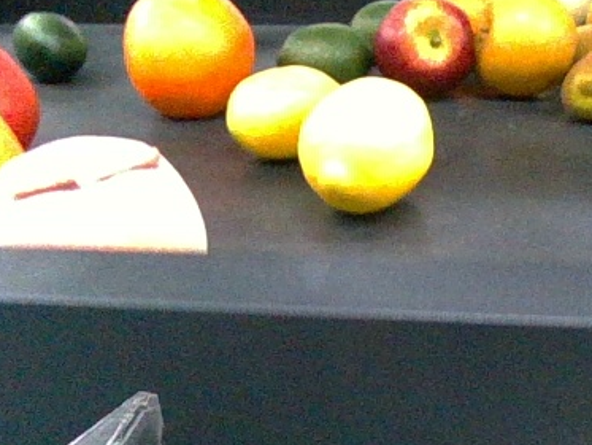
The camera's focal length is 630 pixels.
the lemon at (x=365, y=140) sideways correction (cm; use signs: + is left) = +1.4
the lemon at (x=365, y=140) distance from viewpoint (cm) = 32.2
